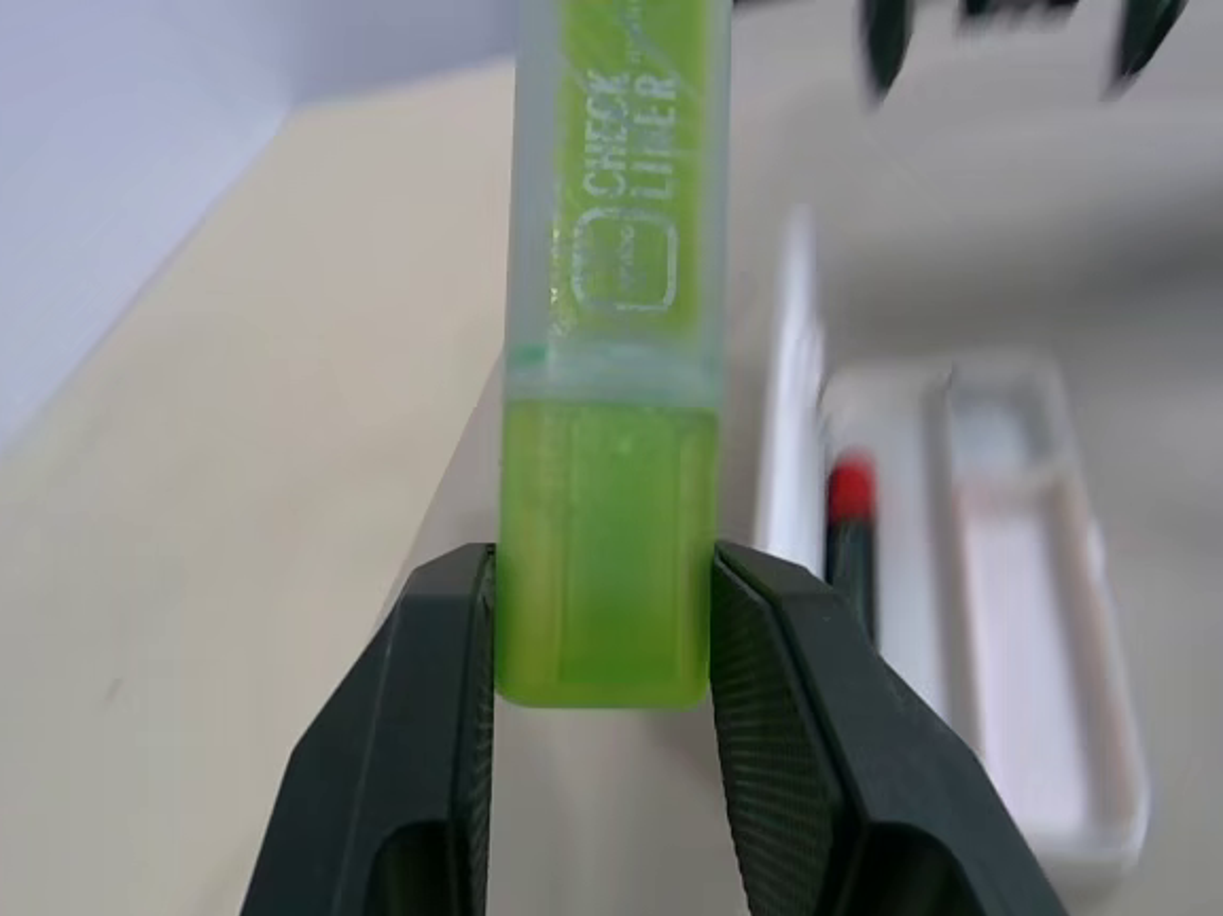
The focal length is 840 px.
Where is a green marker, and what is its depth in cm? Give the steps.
Pixel: (613, 361)
Endpoints: (506, 349), (722, 357)
Size in pixels = sqrt((722 - 506)^2 + (357 - 349)^2) = 216 px
True size: about 2.4 cm
Distance = focal length * true size / size in pixels = 840 * 2.4 / 216 = 9.3 cm
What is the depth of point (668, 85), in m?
0.092
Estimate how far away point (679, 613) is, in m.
0.091
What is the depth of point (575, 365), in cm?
9.2
